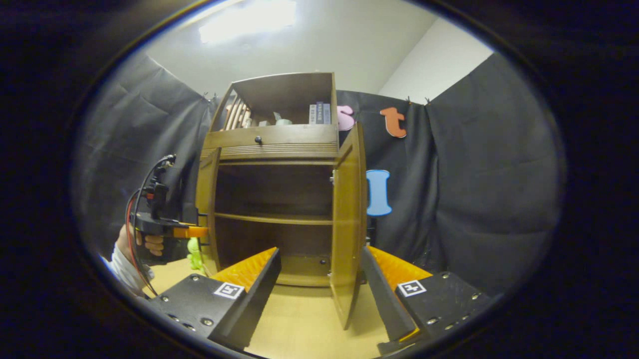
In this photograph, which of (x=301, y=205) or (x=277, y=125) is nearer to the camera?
(x=277, y=125)

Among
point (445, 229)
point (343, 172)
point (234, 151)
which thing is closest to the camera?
point (343, 172)

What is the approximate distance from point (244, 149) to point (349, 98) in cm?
93.0

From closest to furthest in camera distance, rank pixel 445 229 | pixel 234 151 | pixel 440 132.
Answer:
pixel 234 151, pixel 445 229, pixel 440 132

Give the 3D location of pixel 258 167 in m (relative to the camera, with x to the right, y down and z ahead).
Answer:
(-0.244, -0.071, 0.591)

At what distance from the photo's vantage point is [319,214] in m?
0.851

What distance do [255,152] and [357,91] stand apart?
1.035 metres

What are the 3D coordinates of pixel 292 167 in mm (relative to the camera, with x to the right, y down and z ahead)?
(-107, -67, 595)

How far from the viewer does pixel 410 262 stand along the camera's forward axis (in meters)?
0.862

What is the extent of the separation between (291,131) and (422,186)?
0.887 m

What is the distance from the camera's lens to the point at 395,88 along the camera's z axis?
1.701 m

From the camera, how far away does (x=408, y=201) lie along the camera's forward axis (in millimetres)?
909

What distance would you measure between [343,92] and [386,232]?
1.194 meters

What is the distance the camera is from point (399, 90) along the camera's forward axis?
161.1 cm

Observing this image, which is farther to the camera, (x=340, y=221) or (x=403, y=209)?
(x=403, y=209)

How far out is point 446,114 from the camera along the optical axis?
81.5 centimetres

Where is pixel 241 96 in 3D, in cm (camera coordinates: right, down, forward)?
(-51.9, -64.3, 81.4)

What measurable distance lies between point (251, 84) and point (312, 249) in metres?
1.169

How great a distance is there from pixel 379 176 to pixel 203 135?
1262 mm

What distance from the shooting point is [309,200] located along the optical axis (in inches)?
33.64

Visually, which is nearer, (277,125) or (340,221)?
(340,221)

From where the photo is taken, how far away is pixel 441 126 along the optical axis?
0.885 meters

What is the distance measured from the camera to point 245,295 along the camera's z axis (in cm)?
6.3
